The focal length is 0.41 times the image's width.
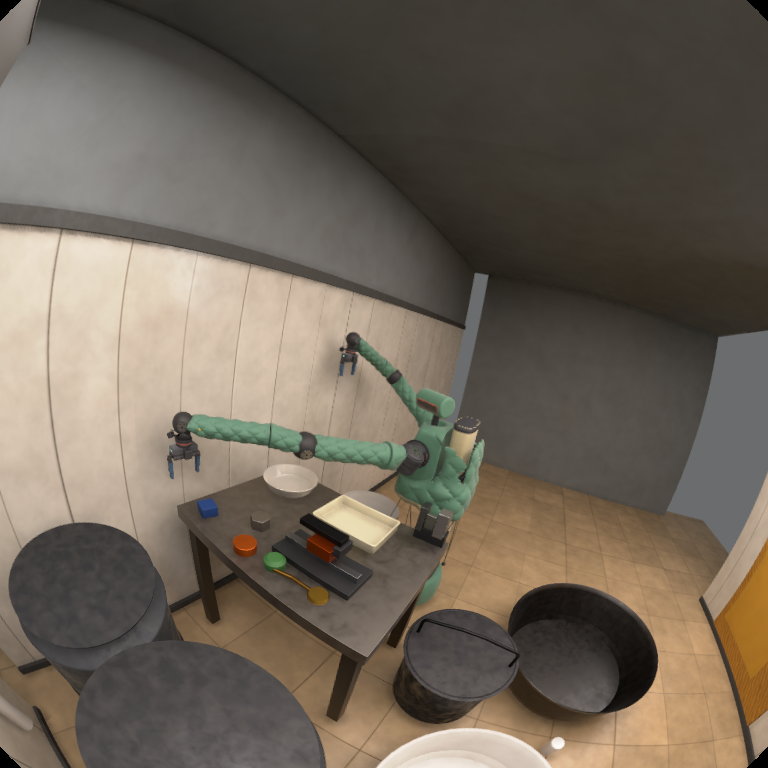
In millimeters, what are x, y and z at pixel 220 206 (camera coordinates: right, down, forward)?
(-662, -719, 1034)

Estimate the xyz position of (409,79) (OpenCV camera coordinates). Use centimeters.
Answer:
(10.3, -123.6, 87.0)

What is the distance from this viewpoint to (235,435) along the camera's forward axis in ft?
3.54

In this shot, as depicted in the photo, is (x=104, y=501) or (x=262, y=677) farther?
(x=104, y=501)

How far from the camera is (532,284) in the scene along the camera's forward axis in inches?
155.46

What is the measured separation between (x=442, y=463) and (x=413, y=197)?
196.3cm

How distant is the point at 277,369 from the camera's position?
1606 mm

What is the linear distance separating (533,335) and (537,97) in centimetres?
357.2

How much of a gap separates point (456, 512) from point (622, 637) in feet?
5.23

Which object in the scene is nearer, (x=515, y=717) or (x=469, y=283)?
(x=515, y=717)

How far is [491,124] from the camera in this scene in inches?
41.94

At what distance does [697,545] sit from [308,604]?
4735 mm

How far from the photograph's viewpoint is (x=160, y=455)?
3.560ft

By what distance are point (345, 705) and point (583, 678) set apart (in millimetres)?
1410

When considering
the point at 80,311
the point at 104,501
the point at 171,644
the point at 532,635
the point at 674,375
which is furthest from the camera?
the point at 674,375

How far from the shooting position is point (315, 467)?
2140 millimetres

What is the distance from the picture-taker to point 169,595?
1.16m

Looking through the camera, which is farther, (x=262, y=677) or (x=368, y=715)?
(x=368, y=715)

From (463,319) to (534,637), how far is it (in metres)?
3.95

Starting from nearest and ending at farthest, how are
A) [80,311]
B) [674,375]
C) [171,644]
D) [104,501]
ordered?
[171,644]
[80,311]
[104,501]
[674,375]

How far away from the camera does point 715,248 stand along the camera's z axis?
1108mm

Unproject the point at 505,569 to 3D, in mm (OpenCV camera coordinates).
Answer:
(982, 1499, 2144)

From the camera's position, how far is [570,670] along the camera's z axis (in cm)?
110.7
